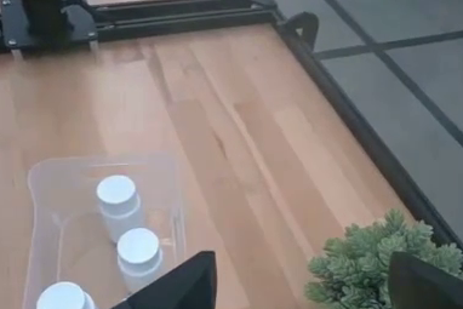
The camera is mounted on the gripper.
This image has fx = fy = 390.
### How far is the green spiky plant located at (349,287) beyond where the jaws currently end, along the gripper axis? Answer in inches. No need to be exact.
7 inches

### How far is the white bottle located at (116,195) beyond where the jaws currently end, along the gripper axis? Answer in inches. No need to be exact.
10 inches

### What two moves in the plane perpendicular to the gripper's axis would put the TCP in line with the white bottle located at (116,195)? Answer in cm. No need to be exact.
15 centimeters to the left / 6 centimeters down

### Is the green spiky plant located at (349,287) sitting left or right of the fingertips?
right

